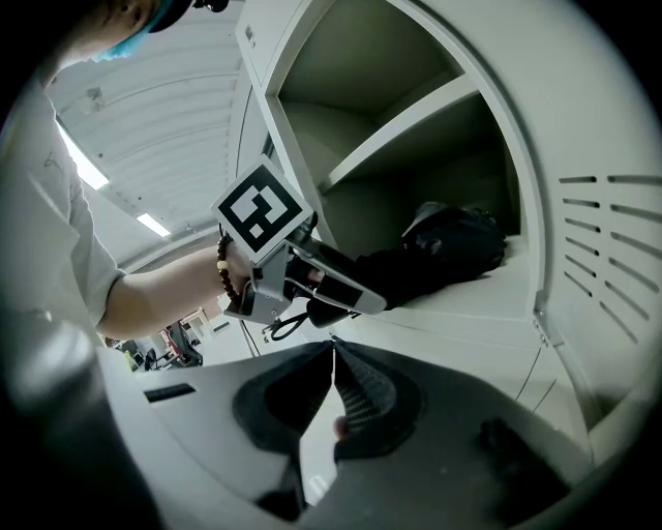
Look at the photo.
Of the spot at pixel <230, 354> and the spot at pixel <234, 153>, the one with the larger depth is the spot at pixel <230, 354>.
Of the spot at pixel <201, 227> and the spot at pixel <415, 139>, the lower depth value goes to the spot at pixel <415, 139>.
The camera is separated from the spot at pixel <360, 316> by 25.6 cm.
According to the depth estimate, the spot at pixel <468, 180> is 31.6 cm from the camera.
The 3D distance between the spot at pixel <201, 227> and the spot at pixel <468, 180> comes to 476.5 cm.
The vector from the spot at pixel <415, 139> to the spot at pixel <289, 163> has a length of 19.8 cm.
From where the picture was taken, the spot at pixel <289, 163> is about 23.1 cm away.
